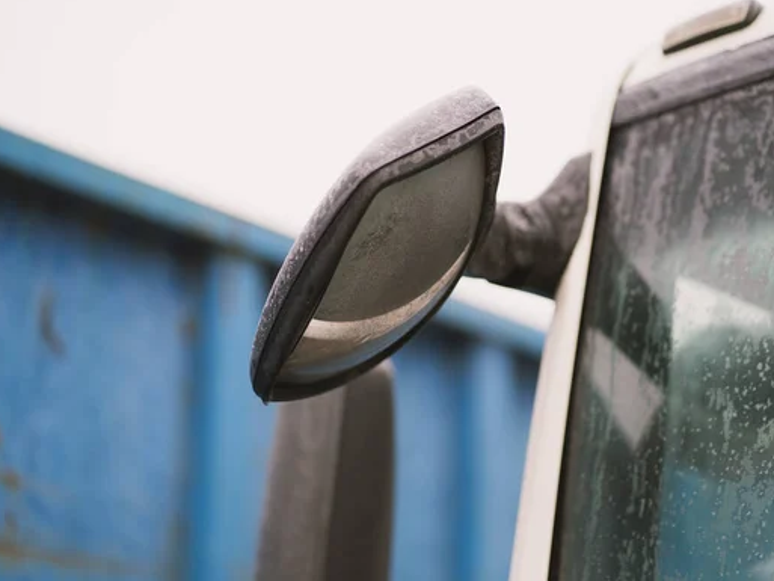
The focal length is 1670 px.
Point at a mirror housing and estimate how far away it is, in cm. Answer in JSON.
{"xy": [380, 248], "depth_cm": 135.4}
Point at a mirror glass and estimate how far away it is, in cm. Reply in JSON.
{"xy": [394, 266], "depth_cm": 138.0}
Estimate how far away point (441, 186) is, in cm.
134.5
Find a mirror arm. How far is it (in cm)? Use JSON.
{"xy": [536, 234], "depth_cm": 174.6}
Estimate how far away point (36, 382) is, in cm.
223.4
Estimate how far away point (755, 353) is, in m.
1.53
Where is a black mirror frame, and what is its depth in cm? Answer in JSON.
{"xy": [344, 219], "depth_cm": 129.5}
